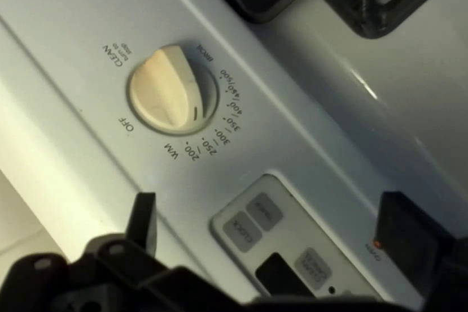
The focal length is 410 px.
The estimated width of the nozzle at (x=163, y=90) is 5 cm.
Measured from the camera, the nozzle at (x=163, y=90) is 23 cm away.
